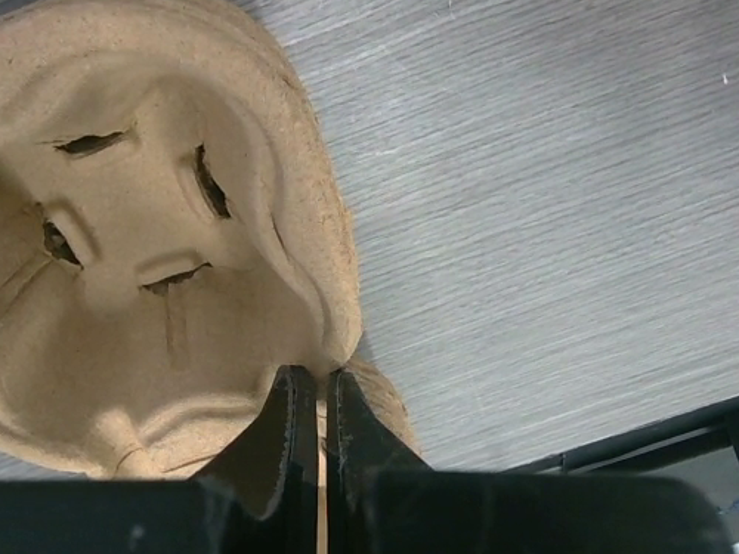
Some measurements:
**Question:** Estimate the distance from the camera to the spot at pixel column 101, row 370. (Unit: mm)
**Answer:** 154

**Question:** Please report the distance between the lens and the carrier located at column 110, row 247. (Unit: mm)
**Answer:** 157

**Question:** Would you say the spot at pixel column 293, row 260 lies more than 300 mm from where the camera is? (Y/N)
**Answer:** N

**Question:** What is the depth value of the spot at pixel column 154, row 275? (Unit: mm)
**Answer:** 165

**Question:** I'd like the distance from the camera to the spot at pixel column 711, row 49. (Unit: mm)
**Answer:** 200

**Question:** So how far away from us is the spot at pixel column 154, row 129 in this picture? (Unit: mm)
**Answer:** 140

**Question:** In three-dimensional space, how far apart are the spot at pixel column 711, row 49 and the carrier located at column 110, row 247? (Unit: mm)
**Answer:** 200

